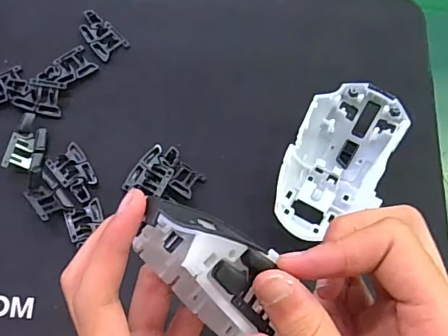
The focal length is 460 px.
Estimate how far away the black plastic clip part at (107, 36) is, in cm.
36.9
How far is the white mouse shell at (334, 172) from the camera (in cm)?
32.6
